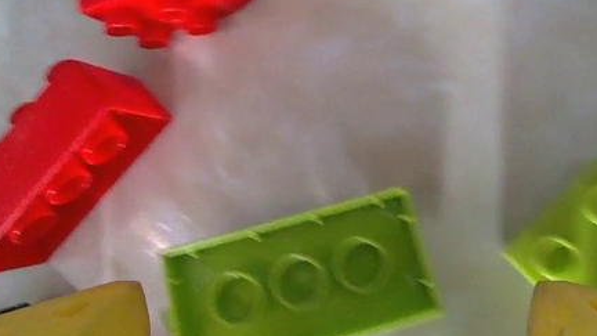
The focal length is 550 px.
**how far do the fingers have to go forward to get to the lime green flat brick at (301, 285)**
About 0.033 m, forward only.

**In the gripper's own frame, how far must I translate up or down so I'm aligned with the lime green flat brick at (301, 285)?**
You'd move 0.026 m down.

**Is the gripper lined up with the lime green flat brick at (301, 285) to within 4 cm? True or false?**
true

